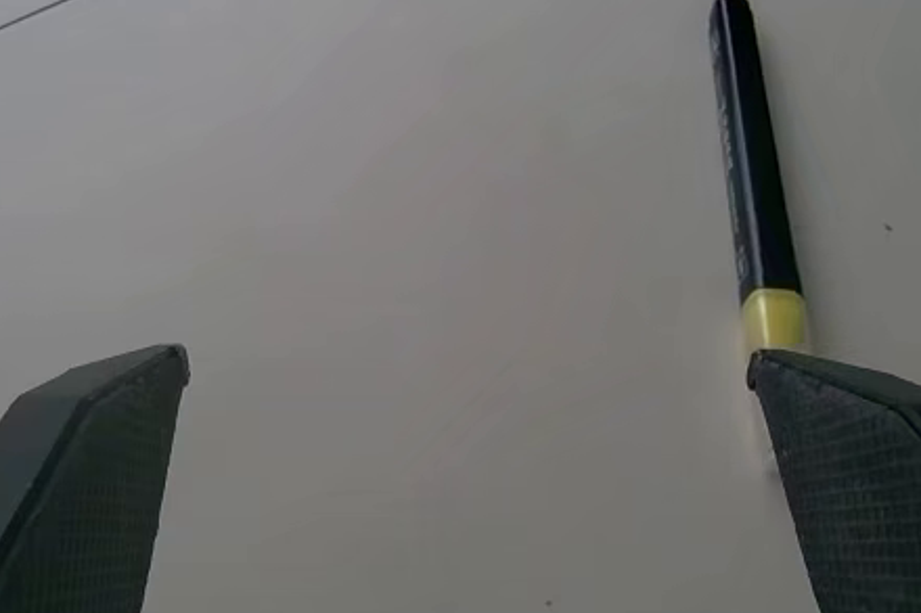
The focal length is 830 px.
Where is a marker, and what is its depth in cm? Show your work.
Location: (762, 241)
Endpoints: (724, 158), (776, 151)
Apparent size = sqrt((776 - 724)^2 + (158 - 151)^2) = 52 px
Real size: about 1.1 cm
Distance = focal length * real size / apparent size = 830 * 1.1 / 52 = 17.6 cm
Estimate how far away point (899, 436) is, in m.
0.07
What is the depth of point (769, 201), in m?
0.18
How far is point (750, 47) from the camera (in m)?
0.21
